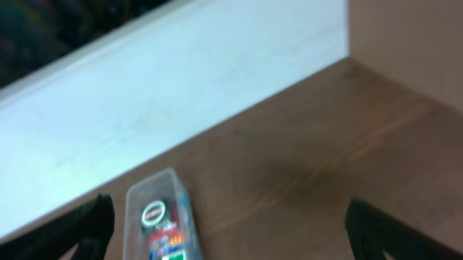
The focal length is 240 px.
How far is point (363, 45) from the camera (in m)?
0.701
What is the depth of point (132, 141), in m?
0.723
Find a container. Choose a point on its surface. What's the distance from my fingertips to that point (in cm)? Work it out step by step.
Where the fingertips would meet: pixel (228, 215), depth: about 9.5 cm
Container: pixel (163, 241), depth: about 51.4 cm
Forward = object depth - fingertip depth = 51.4 - 9.5 = 41.9 cm
Right of the fingertips: about -14.6 cm
Down from the fingertips: about 21.3 cm
Straight-line distance = sqrt(forward^2 + right^2 + down^2) = sqrt(41.9^2 + (-14.6)^2 + 21.3^2) = 49.2 cm
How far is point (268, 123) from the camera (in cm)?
71.4
